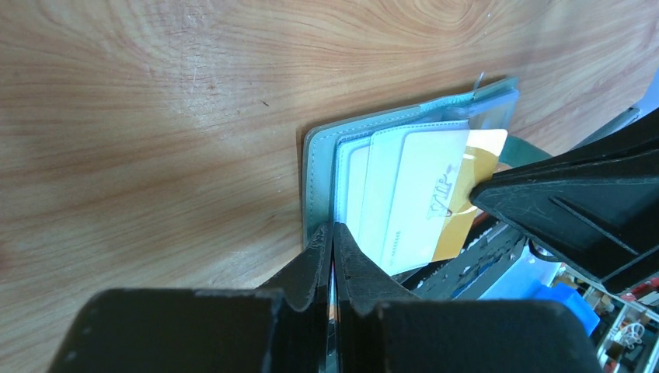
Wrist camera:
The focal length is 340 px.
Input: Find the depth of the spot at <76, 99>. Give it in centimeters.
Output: About 7.6 cm from the camera.
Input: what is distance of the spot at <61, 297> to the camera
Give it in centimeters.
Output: Somewhere near 9.3 cm.
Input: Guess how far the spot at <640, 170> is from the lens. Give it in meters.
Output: Estimated at 0.148 m.
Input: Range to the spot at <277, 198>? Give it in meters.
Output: Estimated at 0.129 m.
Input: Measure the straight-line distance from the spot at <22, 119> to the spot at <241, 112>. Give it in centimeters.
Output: Best guess: 5.1 cm.
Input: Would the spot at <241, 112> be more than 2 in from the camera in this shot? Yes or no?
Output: Yes.
